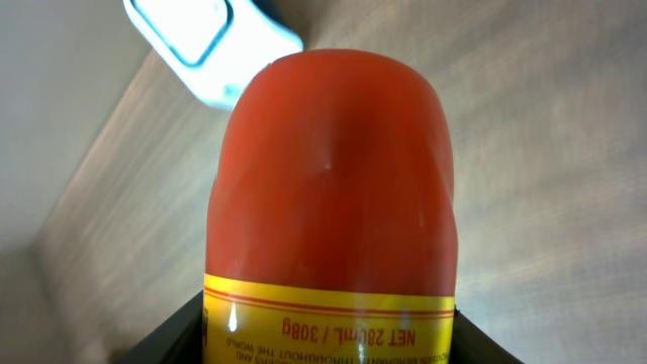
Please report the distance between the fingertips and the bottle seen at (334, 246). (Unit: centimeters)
Close to 4.0cm.

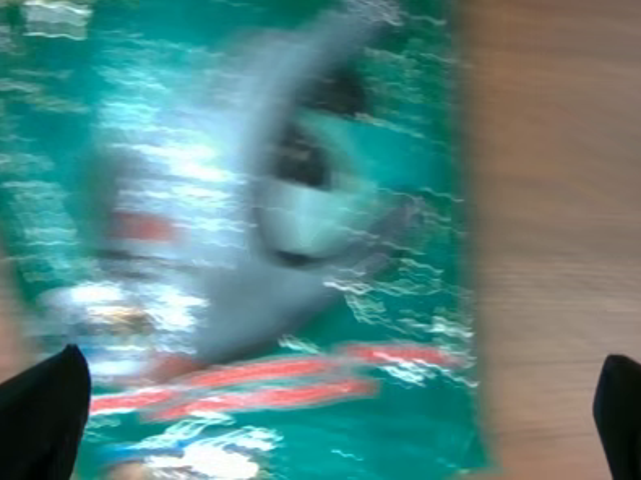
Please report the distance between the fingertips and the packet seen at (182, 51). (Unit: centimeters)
Close to 9.4cm.

